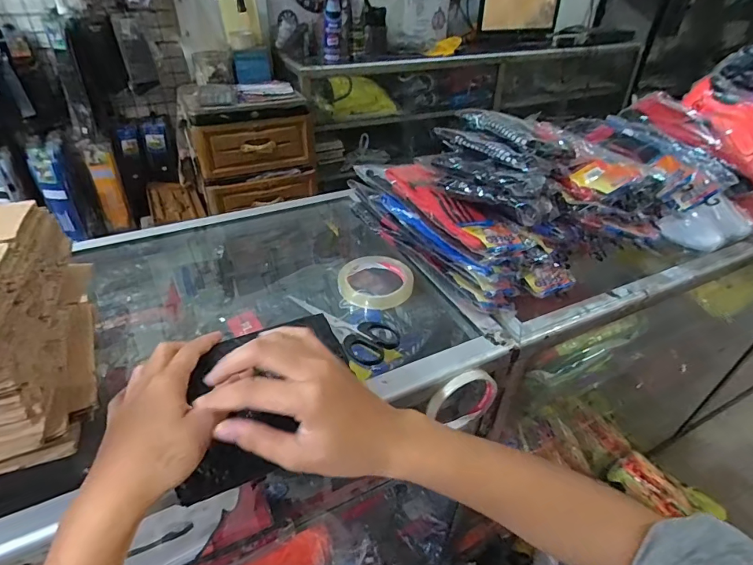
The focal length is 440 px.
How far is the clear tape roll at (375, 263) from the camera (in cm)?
57.5
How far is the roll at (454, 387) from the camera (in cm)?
49.2
